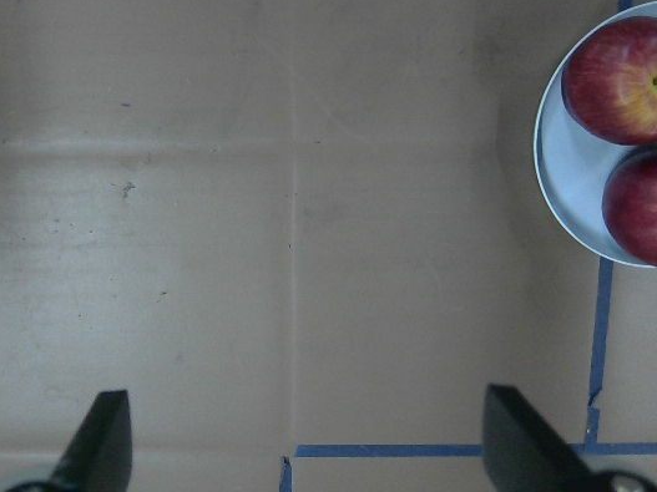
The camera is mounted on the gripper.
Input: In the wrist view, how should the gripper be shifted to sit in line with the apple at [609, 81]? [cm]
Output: 19.2 centimetres right, then 10.6 centimetres up
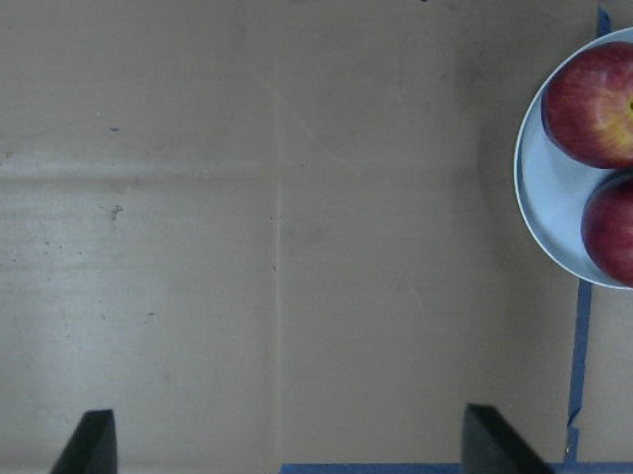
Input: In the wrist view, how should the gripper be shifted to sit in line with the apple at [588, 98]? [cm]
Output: 19.4 centimetres right, then 11.0 centimetres up
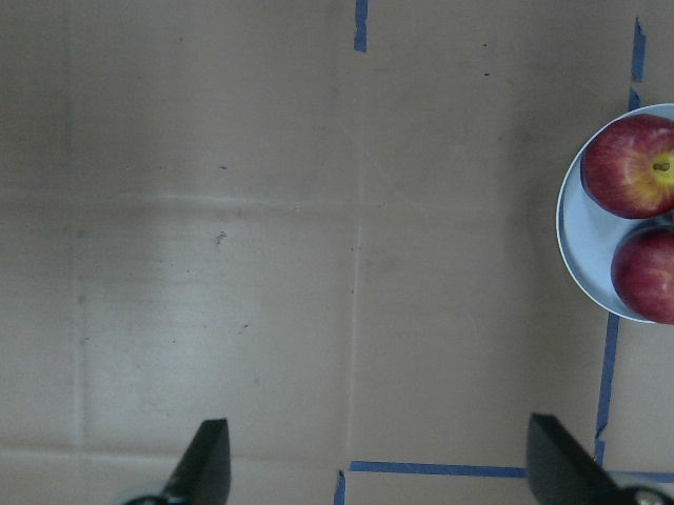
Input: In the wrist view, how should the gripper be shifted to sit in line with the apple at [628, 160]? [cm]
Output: 19.4 centimetres right, then 10.5 centimetres up
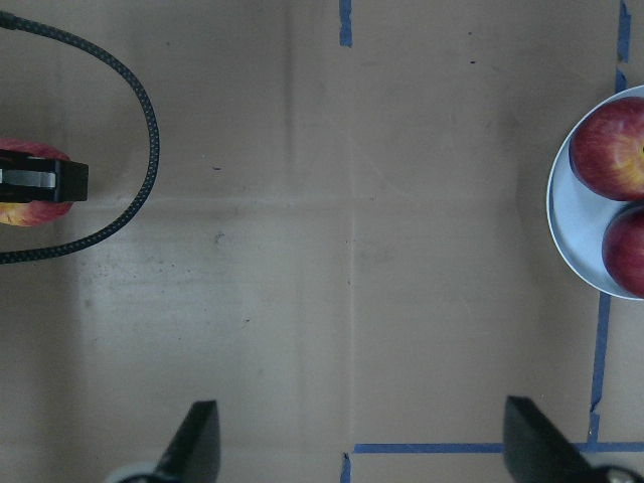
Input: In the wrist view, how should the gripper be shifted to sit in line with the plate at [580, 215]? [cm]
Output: 20.9 centimetres right, then 5.6 centimetres up
